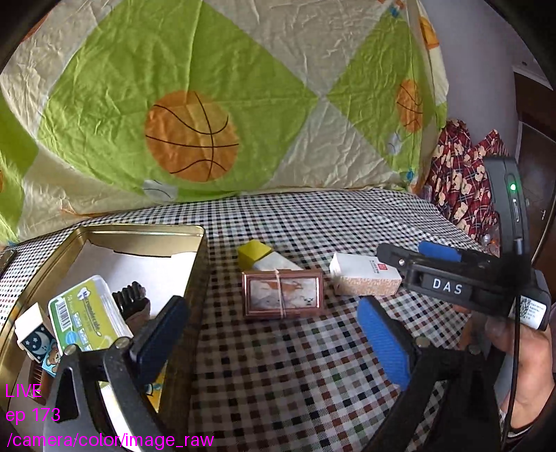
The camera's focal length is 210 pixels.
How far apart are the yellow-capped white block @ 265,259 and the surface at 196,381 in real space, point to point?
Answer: 5.5 inches
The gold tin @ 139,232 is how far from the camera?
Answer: 8.7 inches
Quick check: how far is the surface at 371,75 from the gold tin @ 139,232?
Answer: 21.0 inches
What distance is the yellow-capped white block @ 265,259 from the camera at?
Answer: 8.9 inches
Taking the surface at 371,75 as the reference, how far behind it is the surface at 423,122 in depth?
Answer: 4.6 inches
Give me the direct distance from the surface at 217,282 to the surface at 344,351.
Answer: 5.7 inches
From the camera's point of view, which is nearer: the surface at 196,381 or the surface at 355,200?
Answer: The surface at 196,381
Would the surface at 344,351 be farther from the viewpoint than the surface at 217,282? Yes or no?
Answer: No
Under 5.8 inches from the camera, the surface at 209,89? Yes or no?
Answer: No
